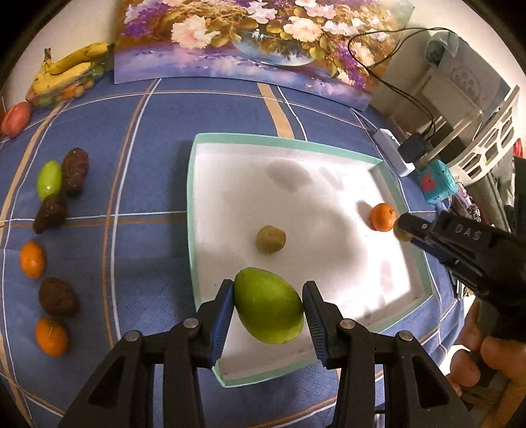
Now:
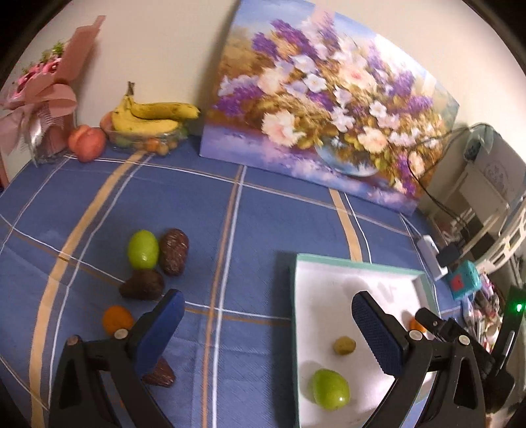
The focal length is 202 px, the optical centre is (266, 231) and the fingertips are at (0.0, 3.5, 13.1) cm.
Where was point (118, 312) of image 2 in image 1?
[29, 247]
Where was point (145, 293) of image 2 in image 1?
[48, 219]
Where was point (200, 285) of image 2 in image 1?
[98, 196]
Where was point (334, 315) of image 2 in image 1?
[255, 202]
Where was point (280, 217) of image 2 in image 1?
[189, 111]
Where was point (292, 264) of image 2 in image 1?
[194, 148]
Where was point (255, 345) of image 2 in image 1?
[154, 247]
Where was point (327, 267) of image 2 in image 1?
[243, 148]
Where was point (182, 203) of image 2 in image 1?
[90, 127]
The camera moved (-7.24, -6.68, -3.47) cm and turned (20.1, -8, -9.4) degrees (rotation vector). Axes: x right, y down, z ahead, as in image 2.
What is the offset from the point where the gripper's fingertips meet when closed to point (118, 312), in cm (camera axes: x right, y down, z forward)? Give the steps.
Same point in image 1: (29, 247)
Lens distortion: too large to triangulate
Depth ≈ 14.8 cm
Right of the camera ≈ -14.6 cm
Down from the camera ≈ 8.0 cm
Offset = (right, down, depth) − fingertips = (-14.6, 8.0, 14.8) − (0.0, 3.5, 13.1) = (-14.6, 4.5, 1.7) cm
Would closing now pinch that exact spot? no
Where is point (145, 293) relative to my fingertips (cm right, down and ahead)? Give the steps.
Same point in image 1: (48, 219)
Lens distortion: too large to triangulate
Depth ≈ 17.7 cm
Right of the camera ≈ -12.6 cm
Down from the camera ≈ 6.5 cm
Offset = (right, down, depth) − fingertips = (-12.6, 6.5, 17.7) − (0.0, 3.5, 13.1) = (-12.6, 3.0, 4.6) cm
Would closing now pinch that exact spot? no
